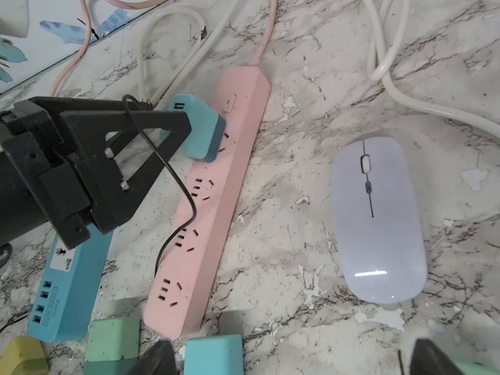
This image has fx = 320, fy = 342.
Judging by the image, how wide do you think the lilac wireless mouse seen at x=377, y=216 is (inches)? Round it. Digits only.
2
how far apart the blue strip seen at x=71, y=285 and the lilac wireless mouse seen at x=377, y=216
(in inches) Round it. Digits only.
12
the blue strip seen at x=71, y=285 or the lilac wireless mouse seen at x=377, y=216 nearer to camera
lilac wireless mouse
